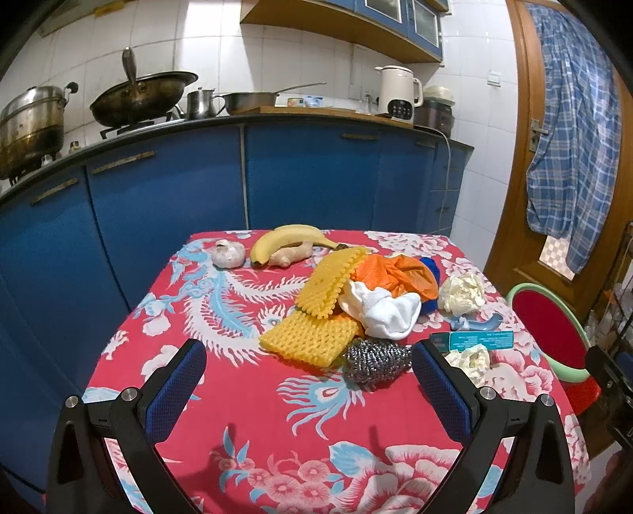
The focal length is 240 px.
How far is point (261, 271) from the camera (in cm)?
36.6
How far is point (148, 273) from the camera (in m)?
0.523
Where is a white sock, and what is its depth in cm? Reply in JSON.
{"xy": [386, 312], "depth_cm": 19.7}
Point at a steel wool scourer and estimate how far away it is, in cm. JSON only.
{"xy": [374, 364], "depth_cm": 18.8}
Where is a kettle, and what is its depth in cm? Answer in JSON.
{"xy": [398, 95], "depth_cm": 79.2}
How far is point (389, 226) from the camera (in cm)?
95.8
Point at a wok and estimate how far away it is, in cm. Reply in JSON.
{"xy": [139, 95], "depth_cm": 39.1}
